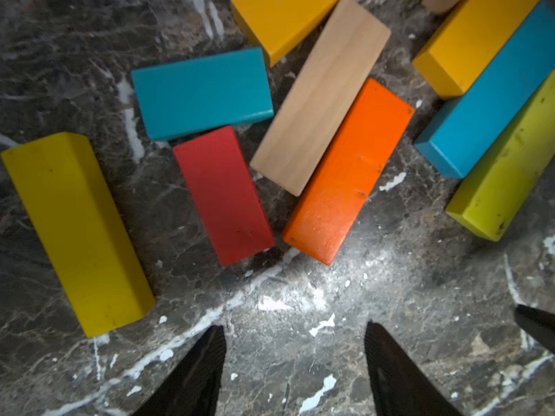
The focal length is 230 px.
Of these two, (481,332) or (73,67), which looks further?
(481,332)

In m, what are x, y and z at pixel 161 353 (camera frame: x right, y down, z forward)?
(-0.067, 0.079, 0.141)

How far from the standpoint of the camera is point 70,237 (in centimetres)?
11.6

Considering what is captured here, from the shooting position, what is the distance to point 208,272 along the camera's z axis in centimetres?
13.6

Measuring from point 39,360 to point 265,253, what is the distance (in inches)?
5.34

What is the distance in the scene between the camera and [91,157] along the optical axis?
0.396 feet

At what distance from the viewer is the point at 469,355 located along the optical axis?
152mm

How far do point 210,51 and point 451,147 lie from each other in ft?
0.454

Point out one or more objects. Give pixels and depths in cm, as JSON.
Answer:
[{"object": "yellow block", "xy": [76, 231], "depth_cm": 11.6}, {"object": "red block", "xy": [222, 194], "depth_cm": 11.8}]

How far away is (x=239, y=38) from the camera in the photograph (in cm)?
12.3

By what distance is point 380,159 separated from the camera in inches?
4.73

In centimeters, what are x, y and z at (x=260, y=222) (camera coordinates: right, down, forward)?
(-0.8, 0.7, 12.1)

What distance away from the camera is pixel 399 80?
0.425ft

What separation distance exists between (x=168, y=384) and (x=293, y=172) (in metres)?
0.090

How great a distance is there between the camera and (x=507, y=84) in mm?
119

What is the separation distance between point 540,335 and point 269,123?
164 mm

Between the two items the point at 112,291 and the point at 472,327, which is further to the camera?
the point at 472,327
